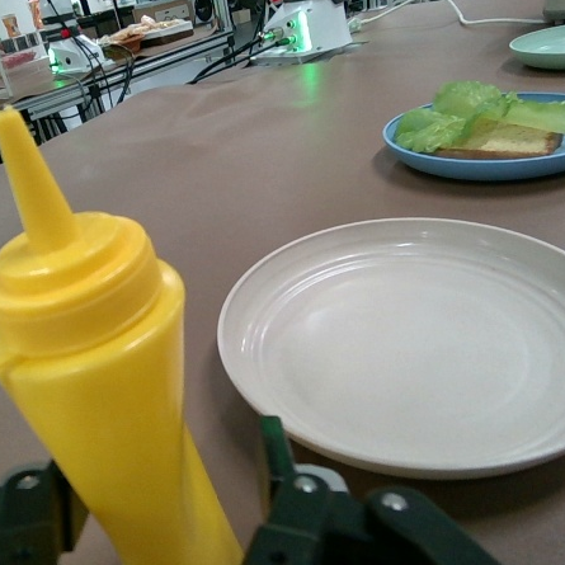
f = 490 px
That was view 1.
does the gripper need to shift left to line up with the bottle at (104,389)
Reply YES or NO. YES
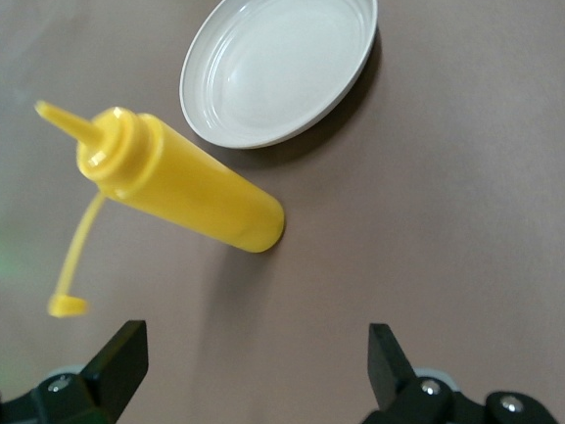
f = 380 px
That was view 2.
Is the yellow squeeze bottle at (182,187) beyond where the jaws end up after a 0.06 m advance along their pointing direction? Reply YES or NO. NO
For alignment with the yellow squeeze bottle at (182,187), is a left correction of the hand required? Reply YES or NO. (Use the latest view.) YES
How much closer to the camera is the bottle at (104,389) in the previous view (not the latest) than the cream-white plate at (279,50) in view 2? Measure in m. 0.255
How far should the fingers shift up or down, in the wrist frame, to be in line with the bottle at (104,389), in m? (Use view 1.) 0.040 up
